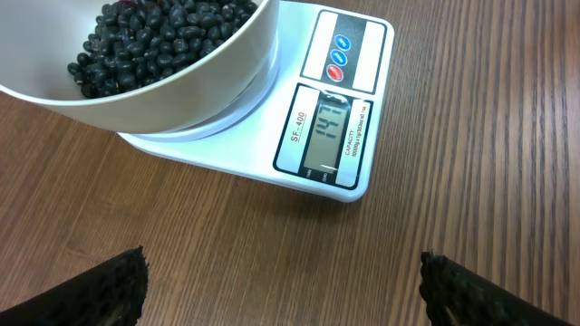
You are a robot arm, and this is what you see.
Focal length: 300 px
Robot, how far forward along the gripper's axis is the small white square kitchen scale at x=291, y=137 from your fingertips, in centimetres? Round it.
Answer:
Approx. 12 centimetres.
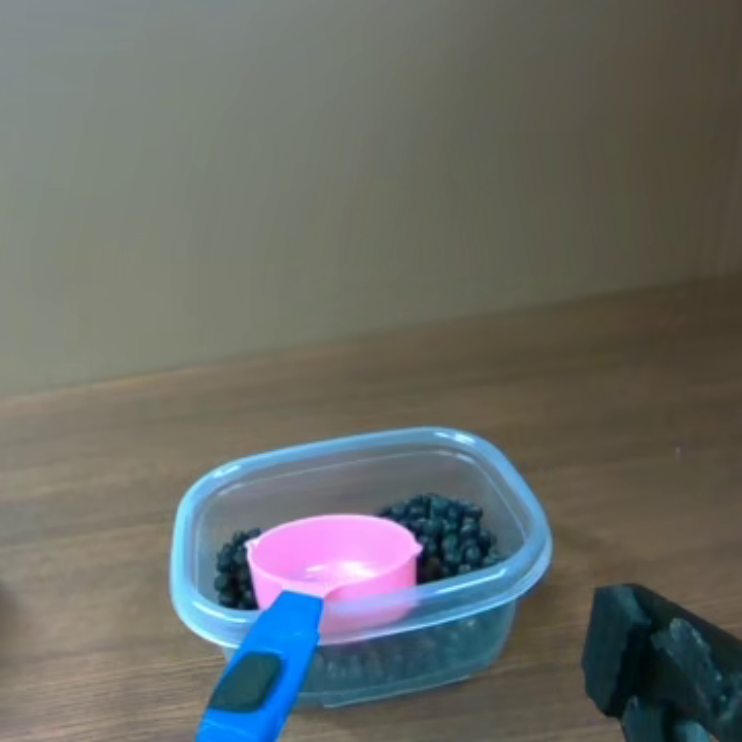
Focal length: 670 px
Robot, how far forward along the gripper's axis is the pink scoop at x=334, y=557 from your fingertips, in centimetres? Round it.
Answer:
Approx. 17 centimetres.
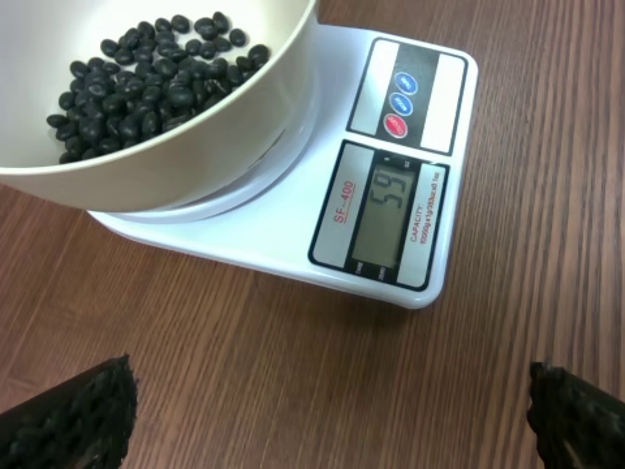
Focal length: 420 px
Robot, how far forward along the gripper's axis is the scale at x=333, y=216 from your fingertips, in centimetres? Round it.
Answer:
Approx. 11 centimetres.
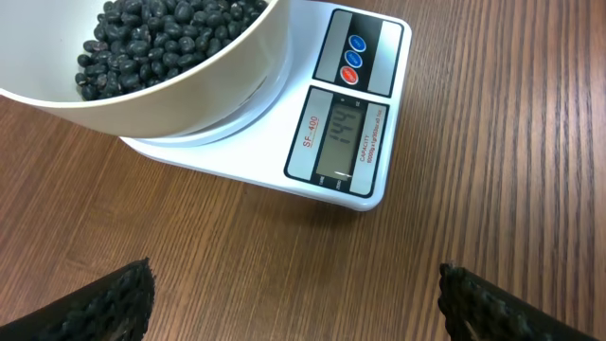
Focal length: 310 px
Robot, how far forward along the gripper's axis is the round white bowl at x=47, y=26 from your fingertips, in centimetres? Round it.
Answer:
Approx. 14 centimetres.
